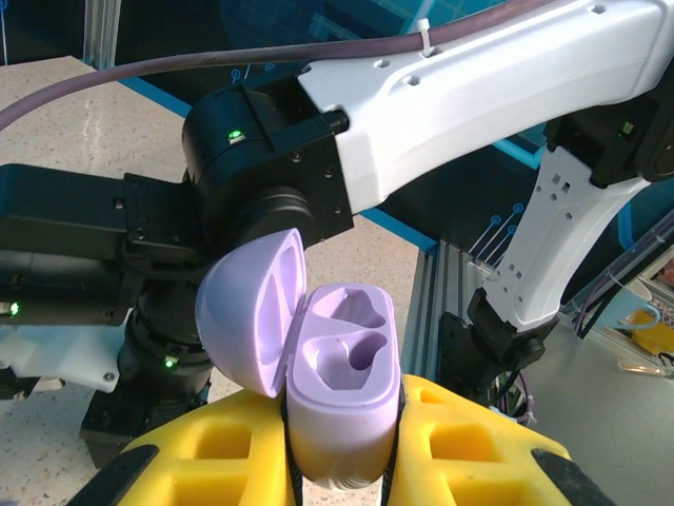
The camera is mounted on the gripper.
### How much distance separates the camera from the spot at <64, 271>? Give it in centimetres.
17.0

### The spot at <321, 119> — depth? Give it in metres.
0.164

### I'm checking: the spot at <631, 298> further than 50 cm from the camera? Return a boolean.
True

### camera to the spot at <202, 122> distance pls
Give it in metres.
0.180

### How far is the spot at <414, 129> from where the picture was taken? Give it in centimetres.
18.1

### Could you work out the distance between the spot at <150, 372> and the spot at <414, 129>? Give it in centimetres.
19.2

